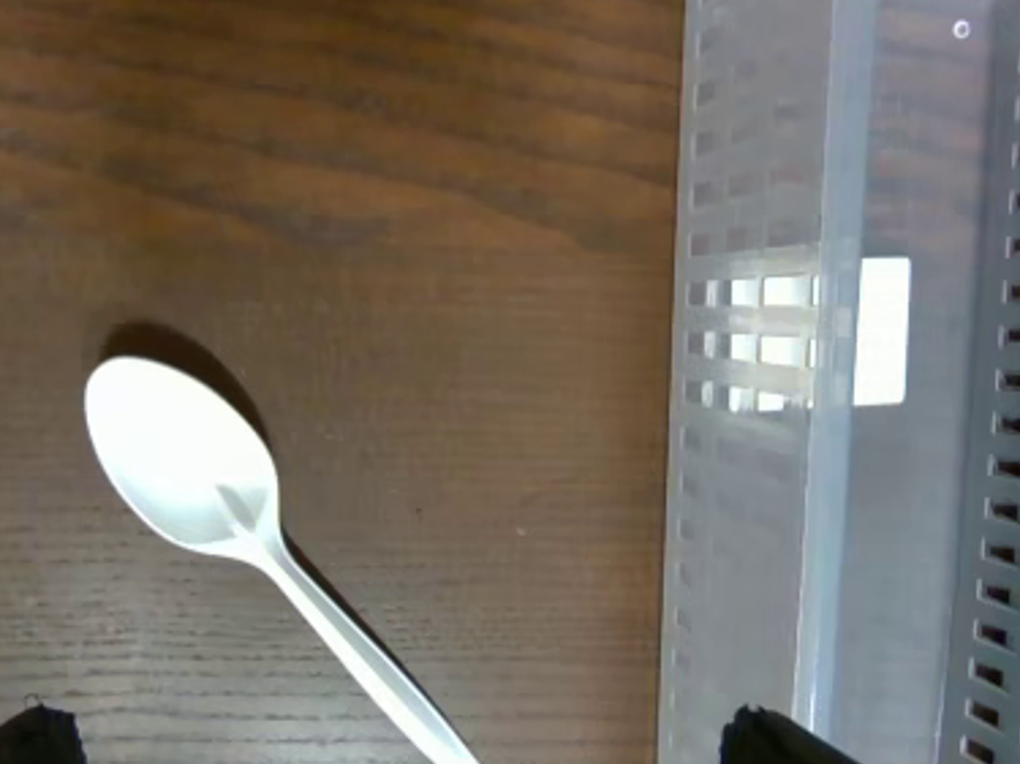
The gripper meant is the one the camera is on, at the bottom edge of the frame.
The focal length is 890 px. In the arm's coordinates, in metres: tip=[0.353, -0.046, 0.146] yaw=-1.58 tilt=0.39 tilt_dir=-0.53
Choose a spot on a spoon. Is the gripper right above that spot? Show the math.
Spoon: at (183, 455)
Where the gripper would land: (278, 502)
Gap right in the picture ≈ -0.025 m
Gap up in the picture ≈ 0.014 m
Picture right, in the arm's axes = (cos(yaw), sin(yaw)) = (cos(-1.58), sin(-1.58)) = (-0.009, -1.000)
Picture up, in the arm's axes = (-sin(yaw), cos(yaw)) = (1.000, -0.009)
Move = gap right × picture right + gap up × picture up = -0.025 × (-0.009, -1.000) + 0.014 × (1.000, -0.009) = (0.014, 0.025) m
Target = tip + move = (0.353, -0.046) + (0.014, 0.025) = (0.367, -0.021) m
Length of the move = √(0.014² + 0.025²) = 0.029 m
Lined up (within 0.02 m)? 0.029 ≥ 0.02, so no
